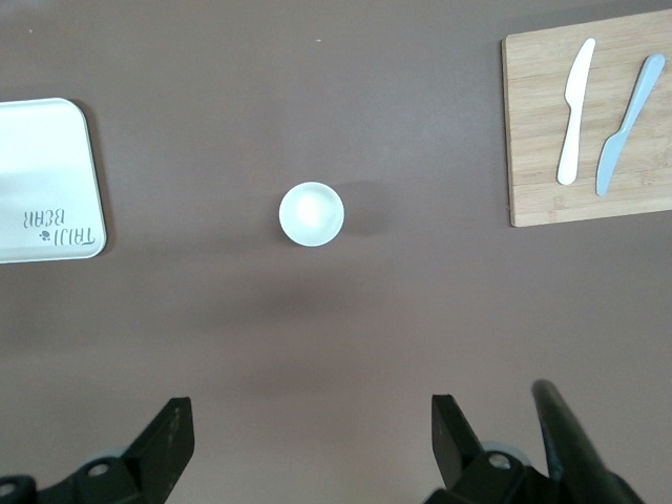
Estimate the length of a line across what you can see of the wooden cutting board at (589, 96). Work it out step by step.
True span ≈ 23.7 cm
Edge pixels: (586, 23), (596, 217)
Apparent span = √((596 - 586)² + (217 - 23)²) = 194 px
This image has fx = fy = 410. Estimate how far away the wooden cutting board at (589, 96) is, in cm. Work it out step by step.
Depth = focal length · true span / apparent span = 410 · 23.7 / 194 = 50.1 cm
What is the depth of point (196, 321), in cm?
60.1
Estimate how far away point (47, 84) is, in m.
0.546
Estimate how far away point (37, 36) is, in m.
0.535
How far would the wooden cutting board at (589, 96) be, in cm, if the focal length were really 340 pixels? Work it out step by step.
Depth = focal length · true span / apparent span = 340 · 23.7 / 194 = 41.5 cm
